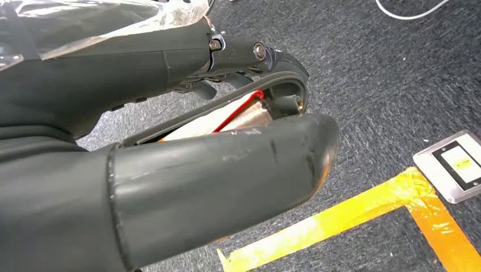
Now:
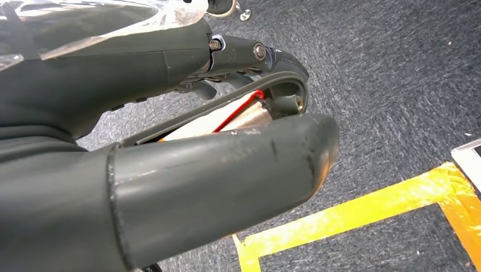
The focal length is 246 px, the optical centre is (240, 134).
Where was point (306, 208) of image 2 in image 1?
[287, 220]
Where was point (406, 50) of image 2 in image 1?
[368, 66]
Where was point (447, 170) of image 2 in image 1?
[411, 175]
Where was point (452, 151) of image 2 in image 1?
[414, 156]
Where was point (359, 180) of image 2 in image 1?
[334, 189]
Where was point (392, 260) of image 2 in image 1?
[369, 263]
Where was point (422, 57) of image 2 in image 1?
[382, 72]
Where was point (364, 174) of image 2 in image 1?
[338, 182]
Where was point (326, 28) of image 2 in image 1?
[296, 47]
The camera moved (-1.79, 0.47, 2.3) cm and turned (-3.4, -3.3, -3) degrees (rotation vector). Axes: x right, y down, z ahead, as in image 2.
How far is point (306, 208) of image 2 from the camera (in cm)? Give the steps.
Same point in image 1: (287, 220)
Lens distortion: small
Without the rotation = (287, 220) rotated by (3.4, 3.3, 3) degrees = (297, 208)
Shift in x = 297 − 306 = -9 px, too small to triangulate
Depth by eye ≈ 57.8 cm
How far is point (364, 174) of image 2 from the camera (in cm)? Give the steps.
Same point in image 1: (338, 182)
Lens distortion: small
Without the rotation = (338, 182) rotated by (3.4, 3.3, 3) degrees = (351, 173)
Shift in x = 351 − 364 = -13 px
Pixels from centre = 351 − 240 = 111 px
Depth = (focal length × move right − pixels from centre × move ahead) ÷ shift = (246 × (-1.79) − 111 × 2.3) ÷ (-13) = (-440.34 − 255.3) ÷ (-13) = -695.64 ÷ (-13) = 53.5 cm
